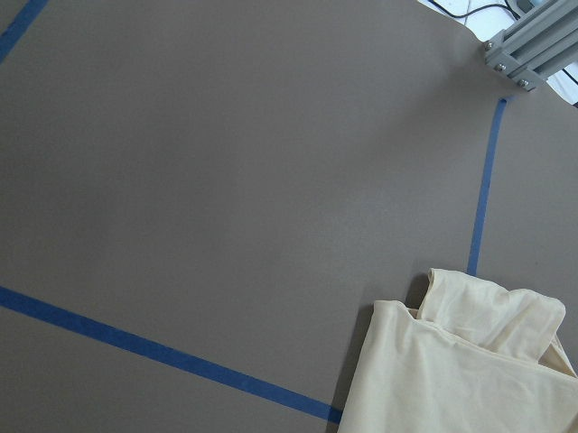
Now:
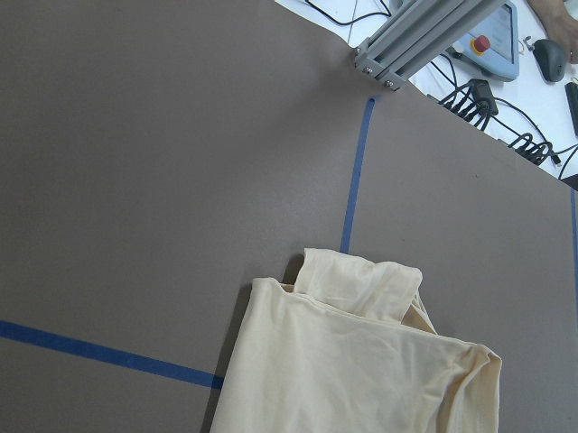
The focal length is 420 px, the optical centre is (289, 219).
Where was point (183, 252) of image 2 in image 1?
[302, 265]
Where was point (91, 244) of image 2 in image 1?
[209, 251]
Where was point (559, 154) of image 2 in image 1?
out of view
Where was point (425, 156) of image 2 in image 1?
[563, 167]
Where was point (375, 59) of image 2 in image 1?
[511, 54]
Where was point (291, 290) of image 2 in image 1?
[416, 315]
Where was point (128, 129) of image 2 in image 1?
[248, 128]
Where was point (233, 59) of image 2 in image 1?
[355, 53]
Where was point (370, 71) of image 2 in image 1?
[503, 68]
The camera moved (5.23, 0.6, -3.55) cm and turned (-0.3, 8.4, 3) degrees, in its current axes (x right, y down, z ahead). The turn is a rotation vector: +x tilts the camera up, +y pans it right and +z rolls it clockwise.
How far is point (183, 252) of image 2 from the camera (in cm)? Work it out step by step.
Match in image 1: (302, 265)
Lens distortion: small
With the camera's turn undone = (302, 265) rotated by (0.3, -8.4, -3) degrees = (243, 264)
Disparity in x = 243 - 183 = 60 px
Pixels from centre = 243 - 289 = -46 px
Depth = (focal length * move right - pixels from centre * move ahead) / disparity = (420 * 5.23 - (-46) * (-3.55)) / 60 = (2196.6 - 163.3) / 60 = 2033.3 / 60 = 33.9 cm
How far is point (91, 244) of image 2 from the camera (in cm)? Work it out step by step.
Match in image 1: (209, 251)
Lens distortion: small
With the camera's turn undone = (209, 251) rotated by (0.3, -8.4, -3) degrees = (145, 256)
Disparity in x = 145 - 91 = 54 px
Pixels from centre = 145 - 289 = -144 px
Depth = (focal length * move right - pixels from centre * move ahead) / disparity = (420 * 5.23 - (-144) * (-3.55)) / 54 = (2196.6 - 511.2) / 54 = 1685.4 / 54 = 31.2 cm
